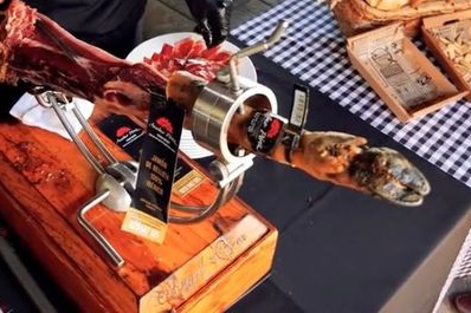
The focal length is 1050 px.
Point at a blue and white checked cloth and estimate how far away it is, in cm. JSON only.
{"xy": [450, 130], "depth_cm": 214.5}
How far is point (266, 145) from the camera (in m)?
1.528
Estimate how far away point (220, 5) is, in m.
2.137
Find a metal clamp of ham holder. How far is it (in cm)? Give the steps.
Pixel: (201, 128)
Edges: (78, 210), (272, 95)
Size in the image = sqrt((272 - 78)^2 + (210 - 95)^2) = 226 px
Physical size ≈ 34.1 cm
Distance from the camera = focal length * physical size / size in the image = 1050 * 34.1 / 226 = 158.4 cm
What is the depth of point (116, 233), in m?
1.731
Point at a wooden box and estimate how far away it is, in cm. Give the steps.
Pixel: (400, 72)
Edges: (354, 36), (442, 106)
Size in the image = sqrt((442 - 354)^2 + (106 - 36)^2) = 112 px
Physical size ≈ 24.1 cm
Distance from the camera = focal length * physical size / size in the image = 1050 * 24.1 / 112 = 225.9 cm
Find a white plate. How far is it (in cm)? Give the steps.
Pixel: (174, 39)
Edges: (168, 33), (213, 154)
Size in the image = sqrt((213 - 168)^2 + (154 - 33)^2) = 129 px
Physical size ≈ 26.3 cm
Distance from the camera = focal length * physical size / size in the image = 1050 * 26.3 / 129 = 214.1 cm
